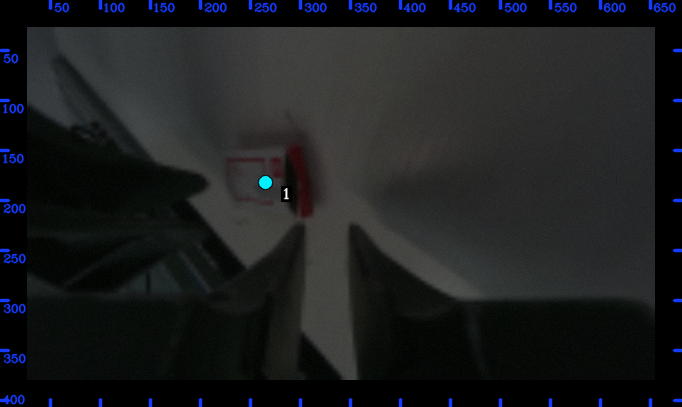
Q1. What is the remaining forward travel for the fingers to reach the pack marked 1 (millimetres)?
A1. 40

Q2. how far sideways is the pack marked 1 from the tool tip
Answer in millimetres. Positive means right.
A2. -33

